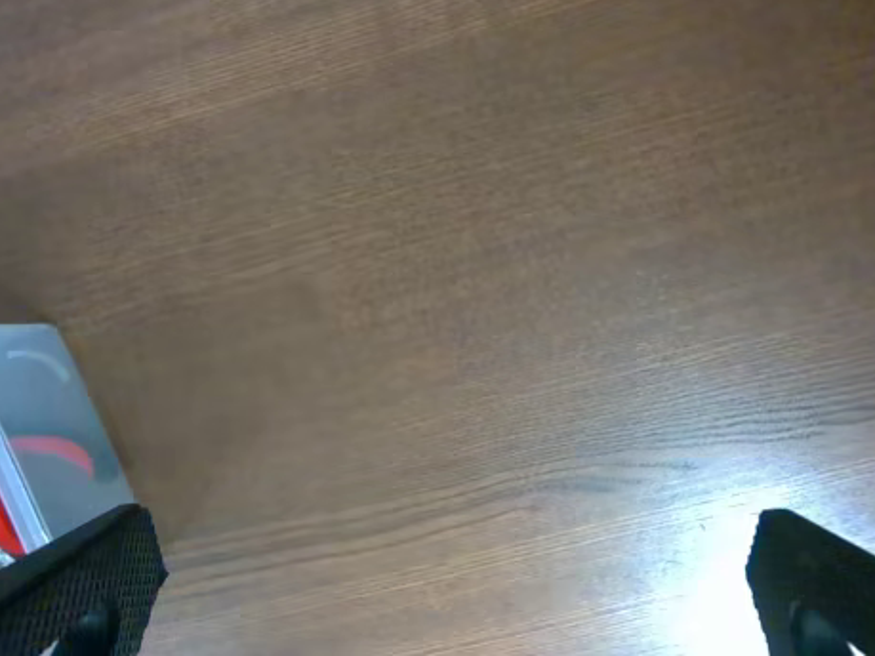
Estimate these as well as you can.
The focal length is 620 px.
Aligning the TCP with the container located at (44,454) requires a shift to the left.
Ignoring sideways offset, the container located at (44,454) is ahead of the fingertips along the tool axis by 17.6 cm.
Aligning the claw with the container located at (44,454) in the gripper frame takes 20.3 cm left and 12.2 cm down.
